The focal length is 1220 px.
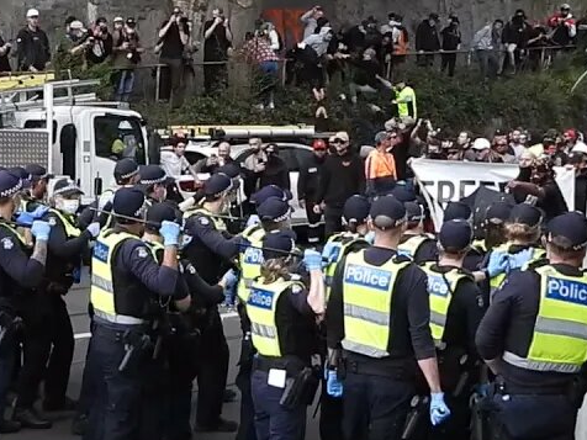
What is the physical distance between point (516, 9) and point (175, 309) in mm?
31411

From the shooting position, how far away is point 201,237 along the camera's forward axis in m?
8.87

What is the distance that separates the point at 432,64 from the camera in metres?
31.8

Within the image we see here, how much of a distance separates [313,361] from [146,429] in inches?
55.1

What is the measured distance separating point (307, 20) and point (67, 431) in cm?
1945

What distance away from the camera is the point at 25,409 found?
31.5 ft

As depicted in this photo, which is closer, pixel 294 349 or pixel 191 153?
pixel 294 349

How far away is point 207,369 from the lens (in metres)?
9.49

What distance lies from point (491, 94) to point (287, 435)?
26281mm

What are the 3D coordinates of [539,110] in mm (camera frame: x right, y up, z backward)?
(6569, 2959, -33236)

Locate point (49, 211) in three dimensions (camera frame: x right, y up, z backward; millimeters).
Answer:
(-1866, 65, -9240)

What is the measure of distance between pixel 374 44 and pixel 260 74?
2837 millimetres

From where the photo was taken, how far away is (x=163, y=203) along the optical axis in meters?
8.33

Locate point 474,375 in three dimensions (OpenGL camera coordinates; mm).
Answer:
(1085, -936, -7534)

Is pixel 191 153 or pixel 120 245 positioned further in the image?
pixel 191 153

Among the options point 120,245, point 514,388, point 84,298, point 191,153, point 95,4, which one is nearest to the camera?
point 514,388

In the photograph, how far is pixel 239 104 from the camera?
86.6 ft

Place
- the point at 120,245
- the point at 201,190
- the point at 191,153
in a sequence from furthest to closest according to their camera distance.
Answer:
the point at 191,153 → the point at 201,190 → the point at 120,245

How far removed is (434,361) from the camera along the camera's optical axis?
6525 millimetres

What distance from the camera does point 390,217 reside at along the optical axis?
6810 mm

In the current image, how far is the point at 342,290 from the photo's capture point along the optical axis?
678 centimetres

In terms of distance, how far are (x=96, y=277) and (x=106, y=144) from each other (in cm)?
949

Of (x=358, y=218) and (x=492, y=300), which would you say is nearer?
(x=492, y=300)
